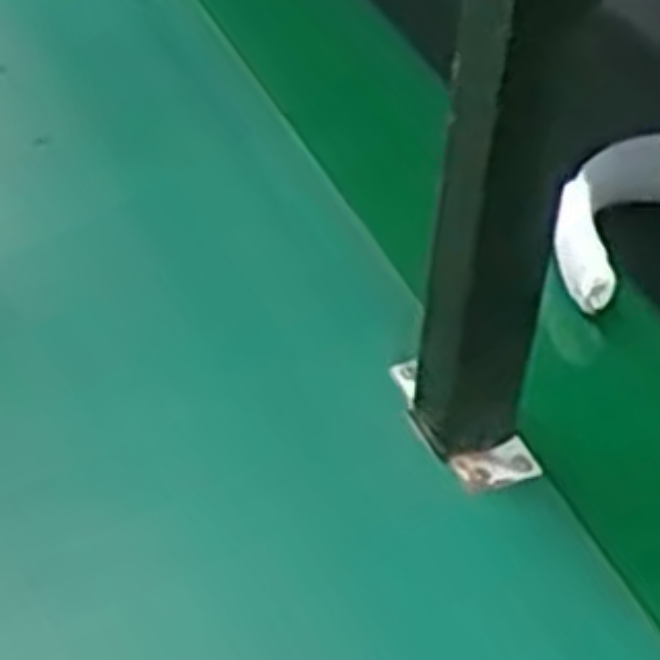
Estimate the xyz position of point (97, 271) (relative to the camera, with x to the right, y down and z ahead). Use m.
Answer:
(-0.177, -0.044, 1.061)

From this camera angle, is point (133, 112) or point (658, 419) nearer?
point (658, 419)

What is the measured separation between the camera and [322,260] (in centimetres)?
109.9

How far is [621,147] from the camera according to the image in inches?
34.65

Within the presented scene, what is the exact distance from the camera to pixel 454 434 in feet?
2.32

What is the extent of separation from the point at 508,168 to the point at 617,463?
176 millimetres

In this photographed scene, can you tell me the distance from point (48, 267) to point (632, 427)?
0.51 meters

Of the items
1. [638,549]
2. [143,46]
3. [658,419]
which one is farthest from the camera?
[143,46]

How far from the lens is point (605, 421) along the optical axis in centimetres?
74.3

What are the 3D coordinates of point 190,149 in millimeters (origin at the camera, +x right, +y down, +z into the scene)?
(-104, -134, 1048)

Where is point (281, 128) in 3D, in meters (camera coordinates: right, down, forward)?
(-0.036, -0.151, 1.057)

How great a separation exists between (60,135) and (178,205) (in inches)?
3.90

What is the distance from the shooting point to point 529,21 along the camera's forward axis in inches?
22.31

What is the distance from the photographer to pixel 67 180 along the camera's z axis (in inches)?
40.72

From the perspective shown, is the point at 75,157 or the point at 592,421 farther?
the point at 75,157

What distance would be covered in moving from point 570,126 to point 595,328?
0.15 metres

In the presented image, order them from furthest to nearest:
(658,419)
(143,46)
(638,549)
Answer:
(143,46) > (658,419) > (638,549)

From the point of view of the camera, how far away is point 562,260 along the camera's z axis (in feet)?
2.63

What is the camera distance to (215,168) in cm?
104.7

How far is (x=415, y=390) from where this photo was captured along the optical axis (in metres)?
0.72

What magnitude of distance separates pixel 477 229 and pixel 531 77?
79mm

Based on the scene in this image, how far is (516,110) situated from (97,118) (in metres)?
0.51
